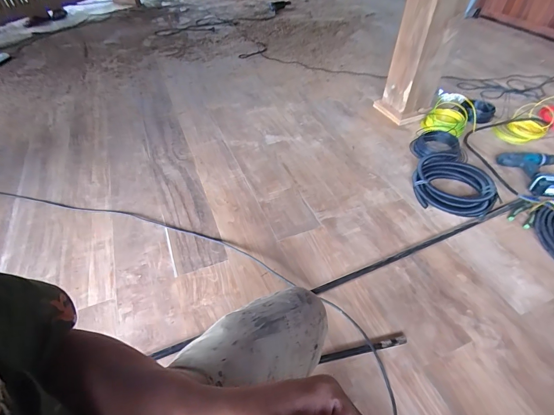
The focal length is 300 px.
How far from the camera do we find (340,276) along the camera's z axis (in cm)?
91.1

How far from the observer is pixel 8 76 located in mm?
1738

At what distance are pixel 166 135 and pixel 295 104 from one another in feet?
2.12

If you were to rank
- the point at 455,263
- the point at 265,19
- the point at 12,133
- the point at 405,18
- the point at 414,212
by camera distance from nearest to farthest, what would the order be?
the point at 455,263 < the point at 414,212 < the point at 405,18 < the point at 12,133 < the point at 265,19

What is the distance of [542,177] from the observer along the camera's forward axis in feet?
3.50

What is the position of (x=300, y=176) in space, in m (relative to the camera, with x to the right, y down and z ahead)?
(0.094, -0.126, 1.227)

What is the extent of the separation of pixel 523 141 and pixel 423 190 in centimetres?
63.7

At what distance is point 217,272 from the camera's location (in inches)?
36.64

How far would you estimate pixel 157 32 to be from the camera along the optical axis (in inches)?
87.15

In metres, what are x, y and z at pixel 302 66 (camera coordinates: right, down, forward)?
(0.157, -0.881, 1.918)

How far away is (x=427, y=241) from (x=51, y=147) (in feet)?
4.98

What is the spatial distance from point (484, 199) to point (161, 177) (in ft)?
3.90

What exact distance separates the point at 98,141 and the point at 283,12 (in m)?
1.93

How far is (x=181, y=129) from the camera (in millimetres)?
1449

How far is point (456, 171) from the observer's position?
117.1cm

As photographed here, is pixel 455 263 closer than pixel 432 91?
Yes

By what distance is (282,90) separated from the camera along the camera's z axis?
1631 millimetres

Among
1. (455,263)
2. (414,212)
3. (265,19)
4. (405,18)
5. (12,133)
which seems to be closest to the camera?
(455,263)

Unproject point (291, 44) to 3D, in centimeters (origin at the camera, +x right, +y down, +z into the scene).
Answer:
(9.7, -111.4, 210.2)

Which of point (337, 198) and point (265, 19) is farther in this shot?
point (265, 19)

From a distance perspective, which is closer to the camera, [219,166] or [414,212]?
[414,212]

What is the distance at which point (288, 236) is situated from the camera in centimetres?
102.6

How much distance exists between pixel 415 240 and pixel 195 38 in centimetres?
209.1
